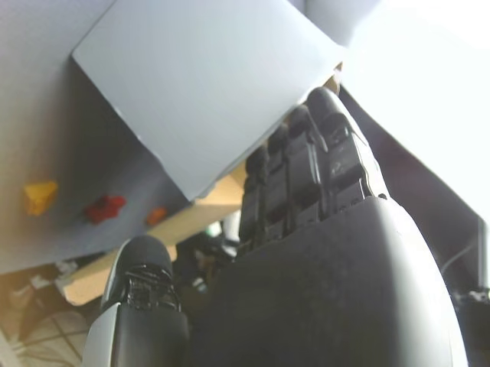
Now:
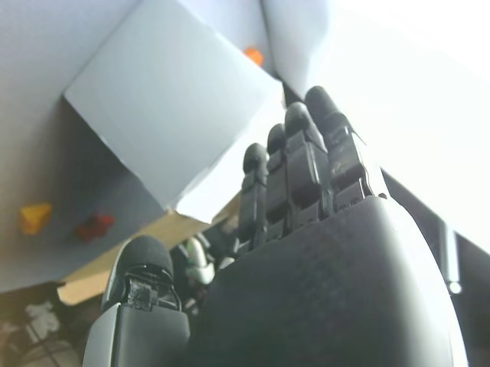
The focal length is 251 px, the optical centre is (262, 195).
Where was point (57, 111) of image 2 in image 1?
[65, 74]
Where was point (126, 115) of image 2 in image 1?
[147, 81]
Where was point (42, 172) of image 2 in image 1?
[47, 146]
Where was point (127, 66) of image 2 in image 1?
[149, 20]
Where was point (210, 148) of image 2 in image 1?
[251, 128]
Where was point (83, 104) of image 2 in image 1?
[95, 66]
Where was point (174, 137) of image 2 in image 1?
[206, 111]
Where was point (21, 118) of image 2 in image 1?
[22, 81]
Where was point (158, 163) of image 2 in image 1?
[184, 143]
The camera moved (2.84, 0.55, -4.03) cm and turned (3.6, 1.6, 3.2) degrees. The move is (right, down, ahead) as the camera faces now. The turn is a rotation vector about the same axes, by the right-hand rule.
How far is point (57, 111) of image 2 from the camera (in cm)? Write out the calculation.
Same point in image 1: (65, 74)
Lens distortion: small
Without the rotation = (65, 74) rotated by (-3.6, -1.6, -3.2) degrees = (53, 102)
Shift in y = 102 - 111 = -9 px, too small to triangulate
Depth by eye ~ 25.4 cm
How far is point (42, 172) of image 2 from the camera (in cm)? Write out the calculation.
Same point in image 1: (47, 146)
Lens distortion: small
Without the rotation = (47, 146) rotated by (-3.6, -1.6, -3.2) degrees = (35, 174)
Shift in x = 35 - 42 = -7 px, too small to triangulate
Depth by eye ~ 29.2 cm
